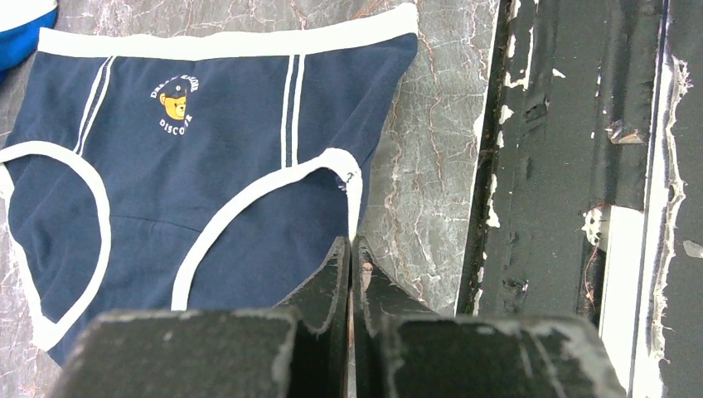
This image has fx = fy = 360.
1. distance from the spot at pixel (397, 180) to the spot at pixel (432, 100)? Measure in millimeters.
43
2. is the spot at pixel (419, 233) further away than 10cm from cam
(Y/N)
Y
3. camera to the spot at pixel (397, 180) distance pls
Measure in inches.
7
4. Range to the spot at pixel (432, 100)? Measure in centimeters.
18
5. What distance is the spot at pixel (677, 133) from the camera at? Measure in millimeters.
141
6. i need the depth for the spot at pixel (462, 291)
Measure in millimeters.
160
